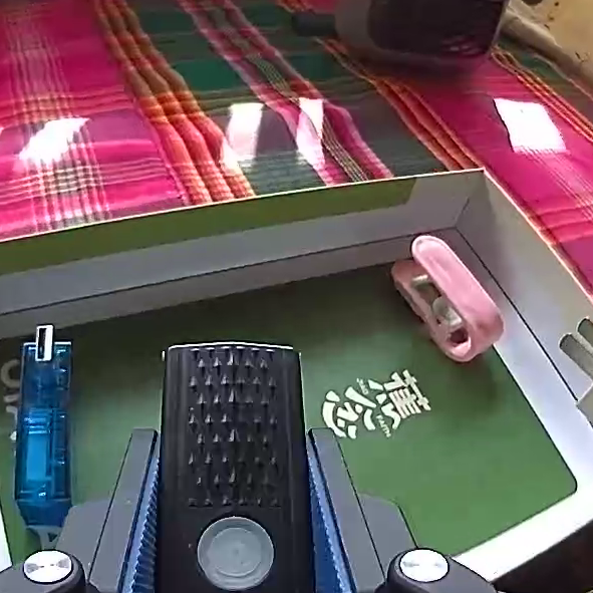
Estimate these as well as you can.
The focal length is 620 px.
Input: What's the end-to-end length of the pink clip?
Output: ~4.6cm
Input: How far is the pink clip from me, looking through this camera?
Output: ~21.5cm
